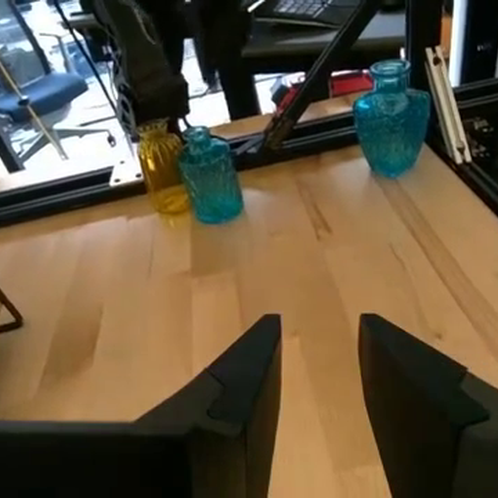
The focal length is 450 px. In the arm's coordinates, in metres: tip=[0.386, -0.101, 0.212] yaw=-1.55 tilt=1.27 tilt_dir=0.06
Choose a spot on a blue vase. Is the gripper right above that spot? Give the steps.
Blue vase: at (390, 111)
Where the gripper would land: below the picture
Offset right in the picture ≈ 0.102 m
Offset up in the picture ≈ 0.419 m
Picture right, in the arm's axes = (cos(yaw), sin(yaw)) = (cos(-1.55), sin(-1.55)) = (0.021, -1.000)
Picture up, in the arm's axes = (-sin(yaw), cos(yaw)) = (1.000, 0.021)
Move = offset right × picture right + offset up × picture up = 0.102 × (0.021, -1.000) + 0.419 × (1.000, 0.021) = (0.421, -0.093) m
Target = tip + move = (0.386, -0.101) + (0.421, -0.093) = (0.807, -0.194) m
Distance to move = √(0.421² + (-0.093)²) = 0.431 m
Lined up (within 0.02 m)? 0.431 ≥ 0.02, so no
